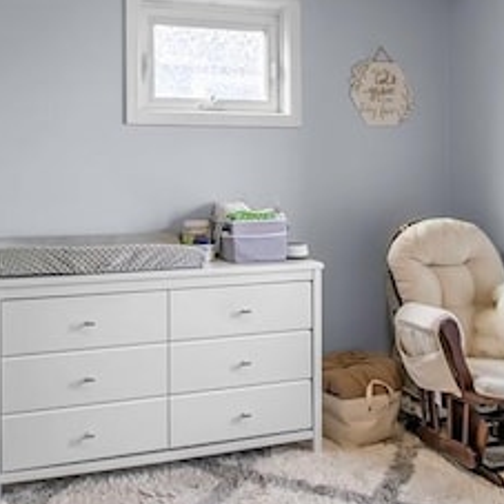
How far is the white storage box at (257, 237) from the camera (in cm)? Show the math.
Endpoints: (218, 243), (288, 239)
Actual size ≈ 31.2 cm
Apparent size = √((288 − 218)² + (243 − 239)²) = 70 px
Focal length ≈ 660 px
Distance = focal length × actual size / apparent size = 660 × 31.2 / 70 = 294.2 cm
